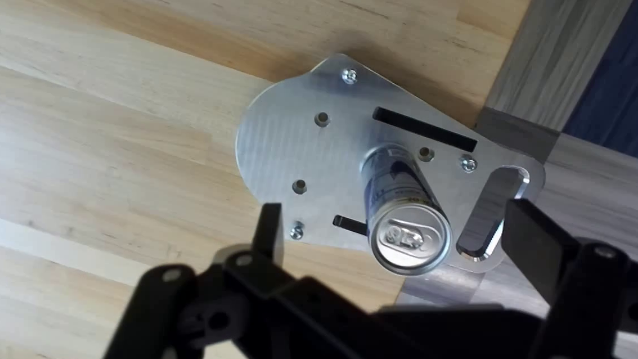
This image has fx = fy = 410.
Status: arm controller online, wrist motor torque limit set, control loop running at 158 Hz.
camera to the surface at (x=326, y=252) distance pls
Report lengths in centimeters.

44.0 centimeters.

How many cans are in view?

There is one can.

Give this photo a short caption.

Slim can on a metal plate

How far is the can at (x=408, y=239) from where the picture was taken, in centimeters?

26.1 centimeters.

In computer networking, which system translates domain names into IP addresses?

The Domain Name System (DNS)

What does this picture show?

A slim drink can stands on a flat silver metal plate with holes and slots, on a wooden surface, with black gripper parts in the foreground.

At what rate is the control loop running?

The control loop is running at 158 Hz.

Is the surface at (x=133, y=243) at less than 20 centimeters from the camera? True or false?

False.

